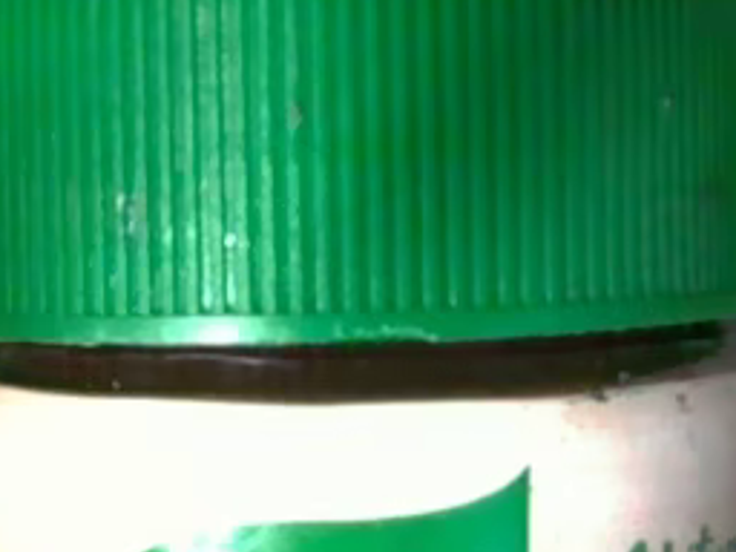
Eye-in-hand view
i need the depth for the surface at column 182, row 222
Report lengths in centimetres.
5.7 centimetres
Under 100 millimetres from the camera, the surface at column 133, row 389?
yes
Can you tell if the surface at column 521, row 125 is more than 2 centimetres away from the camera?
yes
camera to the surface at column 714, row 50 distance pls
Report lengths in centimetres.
6.8 centimetres
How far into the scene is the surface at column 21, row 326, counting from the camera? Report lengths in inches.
2.4 inches
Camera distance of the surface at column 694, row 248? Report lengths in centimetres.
6.5 centimetres
